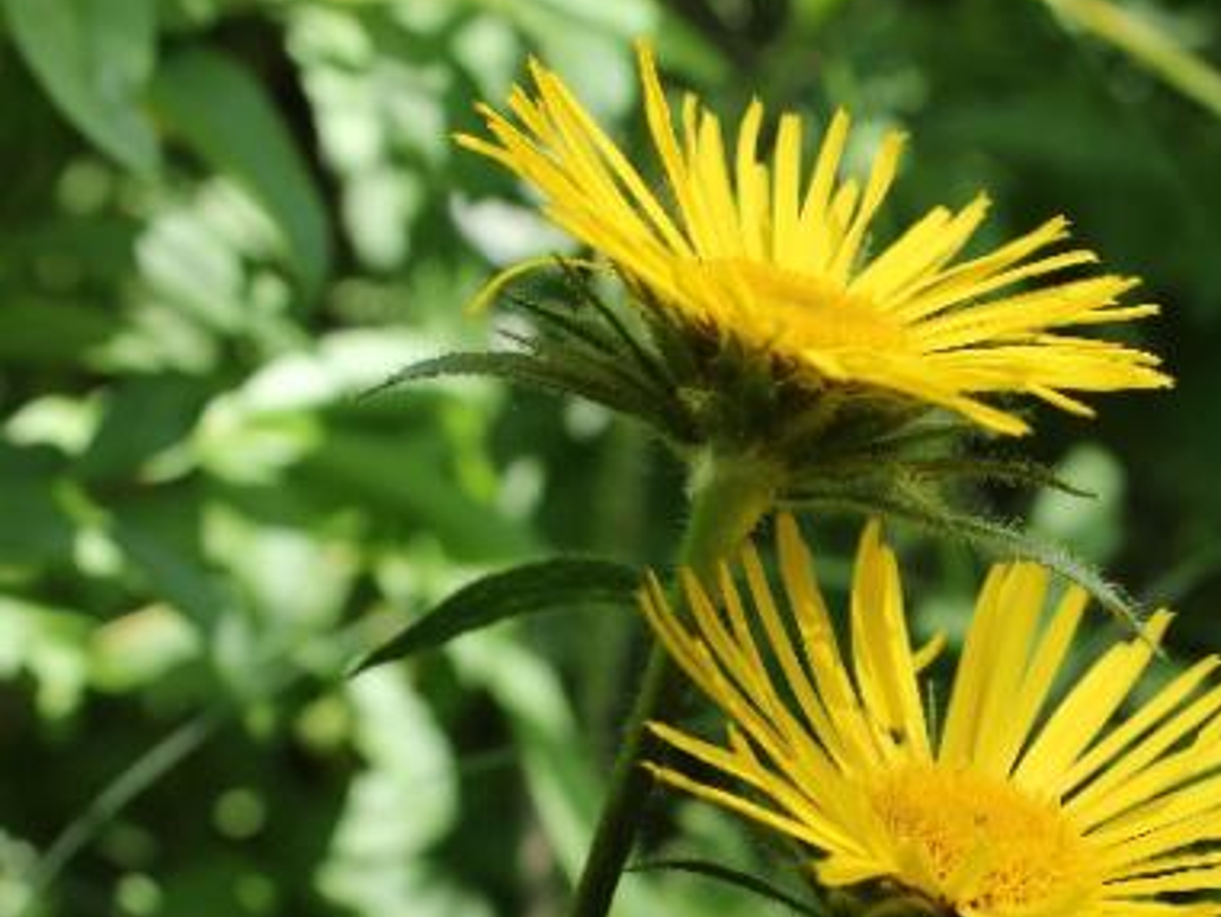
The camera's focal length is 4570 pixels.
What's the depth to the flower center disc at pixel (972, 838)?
I'd say 14.7 inches.
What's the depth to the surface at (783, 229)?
I'd say 15.6 inches.
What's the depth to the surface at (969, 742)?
I'd say 15.6 inches.
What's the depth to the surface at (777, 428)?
I'd say 14.4 inches.
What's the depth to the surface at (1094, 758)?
I'd say 15.7 inches.
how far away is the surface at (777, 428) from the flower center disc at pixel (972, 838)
Roughly 1.5 inches.
